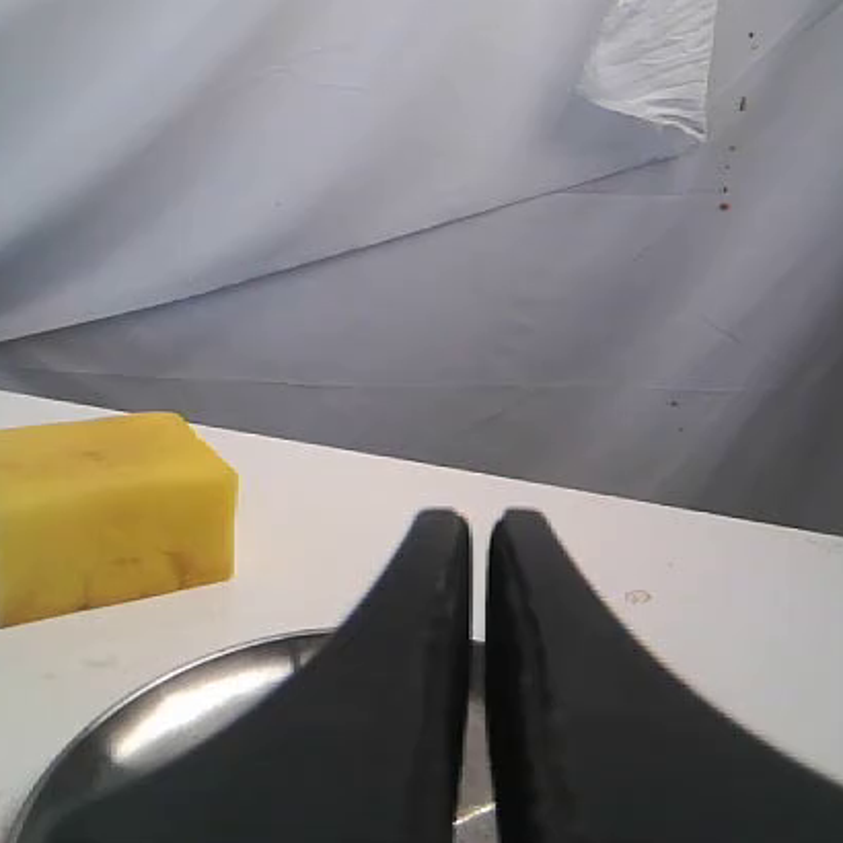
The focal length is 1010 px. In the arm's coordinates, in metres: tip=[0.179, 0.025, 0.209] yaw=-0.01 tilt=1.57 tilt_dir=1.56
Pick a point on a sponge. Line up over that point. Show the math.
Sponge: pixel (101, 512)
Where the gripper would land: below the image
Gap right in the image ≈ -0.158 m
Gap up in the image ≈ 0.348 m
Image right, in the arm's axes = (cos(yaw), sin(yaw)) = (cos(-0.01), sin(-0.01)) = (1.000, -0.010)
Image up, in the arm's axes = (-sin(yaw), cos(yaw)) = (0.010, 1.000)
Move = gap right * image right + gap up * image up = -0.158 * (1.000, -0.010) + 0.348 * (0.010, 1.000) = (-0.155, 0.350) m
New position = tip + move = (0.179, 0.025) + (-0.155, 0.350) = (0.024, 0.375) m
Distance to move = sqrt((-0.155)^2 + 0.350^2) = 0.383 m
Lined up before moving (within 0.02 m)? 0.383 >= 0.02, so no
